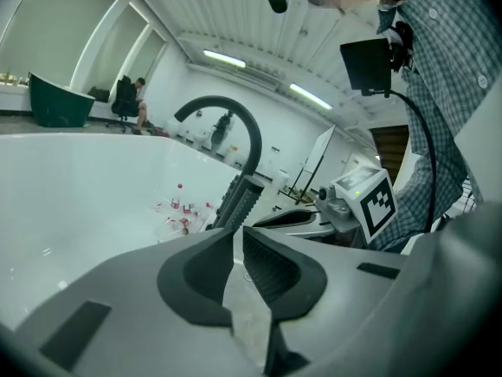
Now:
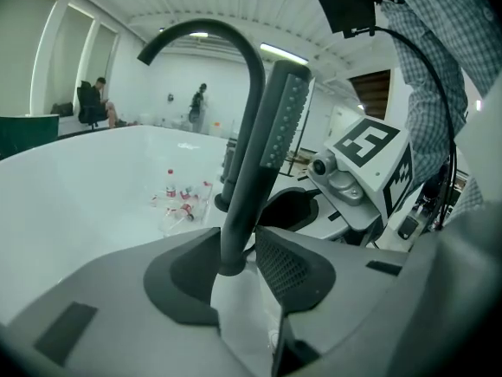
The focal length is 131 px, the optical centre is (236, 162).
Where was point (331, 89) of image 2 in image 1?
[351, 136]
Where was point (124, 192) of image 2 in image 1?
[135, 192]
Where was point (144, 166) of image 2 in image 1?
[159, 174]
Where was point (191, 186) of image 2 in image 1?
[194, 204]
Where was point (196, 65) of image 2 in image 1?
[229, 90]
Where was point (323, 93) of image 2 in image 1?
[342, 139]
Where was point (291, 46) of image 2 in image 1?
[318, 90]
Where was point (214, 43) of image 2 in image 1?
[249, 74]
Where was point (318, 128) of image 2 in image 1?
[332, 173]
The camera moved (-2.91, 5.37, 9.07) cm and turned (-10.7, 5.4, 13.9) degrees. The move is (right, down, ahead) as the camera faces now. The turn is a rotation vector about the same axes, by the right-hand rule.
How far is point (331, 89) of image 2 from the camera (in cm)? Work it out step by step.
Same point in image 1: (351, 136)
Lens distortion: too large to triangulate
Depth ≈ 363.8 cm
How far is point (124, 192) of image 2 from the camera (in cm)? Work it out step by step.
Same point in image 1: (135, 192)
Lens distortion: too large to triangulate
Depth ≈ 65.5 cm
